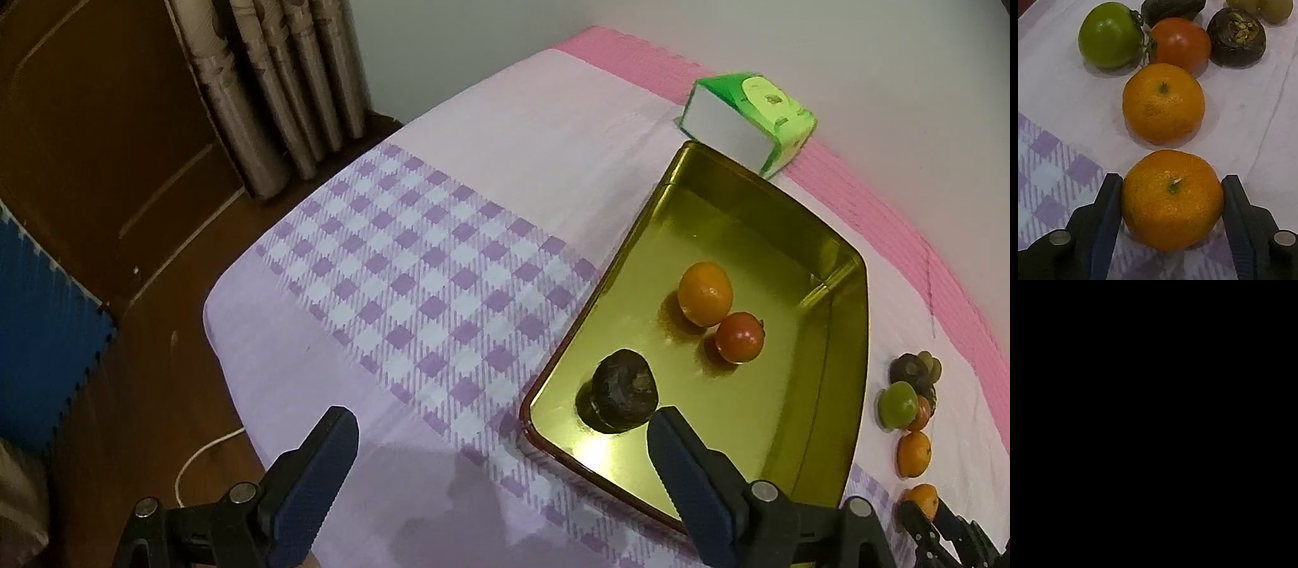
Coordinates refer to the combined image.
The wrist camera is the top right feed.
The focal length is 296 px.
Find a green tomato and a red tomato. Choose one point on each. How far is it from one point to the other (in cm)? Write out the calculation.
Green tomato: at (1110, 35), depth ≈ 14.7 cm
Red tomato: at (1180, 45), depth ≈ 14.8 cm
Offset in the image plane ≈ 3.6 cm
Depth offset = 14.8 − 14.7 = 0.1 cm
Total distance = √(offset in the image plane² + depth offset²) = √(3.6² + 0.1²) = 3.6 cm
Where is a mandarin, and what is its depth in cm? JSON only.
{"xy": [1173, 199], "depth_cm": 10.1}
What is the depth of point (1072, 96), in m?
0.16
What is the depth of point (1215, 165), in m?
0.14
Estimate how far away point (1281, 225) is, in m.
0.12
